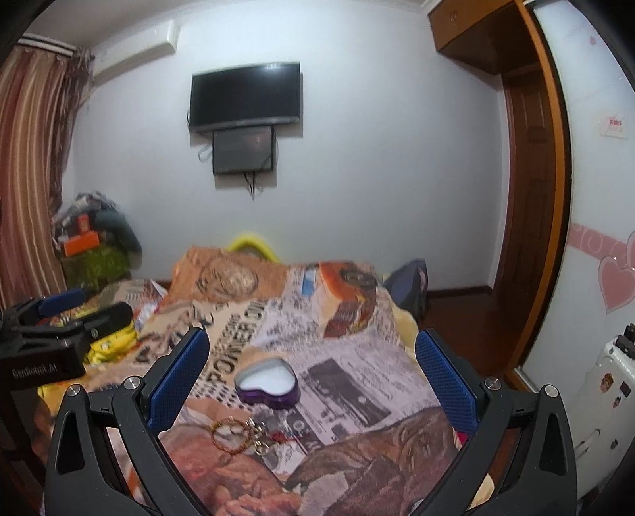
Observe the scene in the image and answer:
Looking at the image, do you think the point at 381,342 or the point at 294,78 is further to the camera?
the point at 294,78

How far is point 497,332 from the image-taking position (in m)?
1.34

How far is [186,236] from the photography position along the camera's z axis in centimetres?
157.9

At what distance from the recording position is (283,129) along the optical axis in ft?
4.58

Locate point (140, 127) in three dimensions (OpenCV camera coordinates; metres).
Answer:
(-1.251, -1.000, 1.288)

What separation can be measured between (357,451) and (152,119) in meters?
2.04

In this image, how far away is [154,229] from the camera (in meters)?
1.54

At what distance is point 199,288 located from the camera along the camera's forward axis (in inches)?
29.28

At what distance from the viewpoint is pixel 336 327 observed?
0.56 metres

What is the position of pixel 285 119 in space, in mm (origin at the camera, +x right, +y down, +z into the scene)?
(-148, -876, 1314)

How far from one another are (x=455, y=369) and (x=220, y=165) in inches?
61.96

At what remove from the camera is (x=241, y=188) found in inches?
59.27

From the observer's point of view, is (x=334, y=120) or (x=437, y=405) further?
(x=334, y=120)

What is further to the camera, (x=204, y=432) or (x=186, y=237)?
(x=186, y=237)

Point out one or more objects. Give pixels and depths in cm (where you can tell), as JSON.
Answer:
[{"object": "bracelet", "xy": [229, 435]}, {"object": "TV", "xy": [244, 95], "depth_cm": 124.2}]

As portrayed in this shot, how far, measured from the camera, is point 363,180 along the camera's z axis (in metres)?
1.52

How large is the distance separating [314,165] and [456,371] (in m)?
1.55

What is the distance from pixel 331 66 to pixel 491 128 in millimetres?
1402
